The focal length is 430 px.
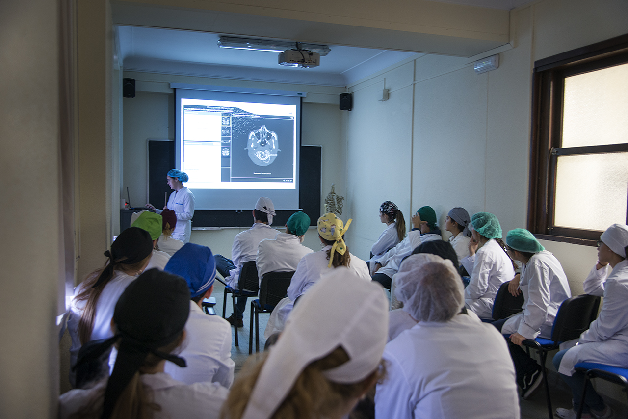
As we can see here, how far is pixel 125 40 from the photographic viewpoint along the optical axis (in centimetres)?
537

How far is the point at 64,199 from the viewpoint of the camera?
1.45m

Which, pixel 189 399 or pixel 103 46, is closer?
pixel 189 399

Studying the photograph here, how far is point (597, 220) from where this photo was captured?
3.25 meters

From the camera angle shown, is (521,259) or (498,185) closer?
(521,259)

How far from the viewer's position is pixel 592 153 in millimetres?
3287

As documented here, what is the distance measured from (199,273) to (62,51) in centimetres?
99

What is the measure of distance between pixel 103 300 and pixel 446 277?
1.36 meters

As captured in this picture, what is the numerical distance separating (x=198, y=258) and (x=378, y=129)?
489 centimetres

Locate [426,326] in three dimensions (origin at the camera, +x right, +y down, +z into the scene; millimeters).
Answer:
(370, 383, 1430)

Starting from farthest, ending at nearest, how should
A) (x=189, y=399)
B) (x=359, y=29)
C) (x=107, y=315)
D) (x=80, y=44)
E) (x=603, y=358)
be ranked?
(x=359, y=29) > (x=80, y=44) > (x=603, y=358) > (x=107, y=315) > (x=189, y=399)

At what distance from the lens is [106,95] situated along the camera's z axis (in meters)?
2.91

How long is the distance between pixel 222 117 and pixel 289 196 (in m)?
1.63

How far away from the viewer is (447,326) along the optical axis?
4.65 feet

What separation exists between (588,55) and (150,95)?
5.57m

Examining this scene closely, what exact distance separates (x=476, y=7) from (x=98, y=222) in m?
3.48

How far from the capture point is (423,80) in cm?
528

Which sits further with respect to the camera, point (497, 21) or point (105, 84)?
point (497, 21)

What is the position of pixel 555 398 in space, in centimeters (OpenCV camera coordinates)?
(173, 135, 311)

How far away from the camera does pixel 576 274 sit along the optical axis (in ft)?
10.9

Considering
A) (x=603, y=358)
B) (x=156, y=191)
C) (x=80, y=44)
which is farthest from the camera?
(x=156, y=191)

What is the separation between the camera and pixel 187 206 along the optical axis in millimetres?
6039

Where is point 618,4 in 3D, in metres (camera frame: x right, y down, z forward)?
(2.08, -1.40, 2.97)
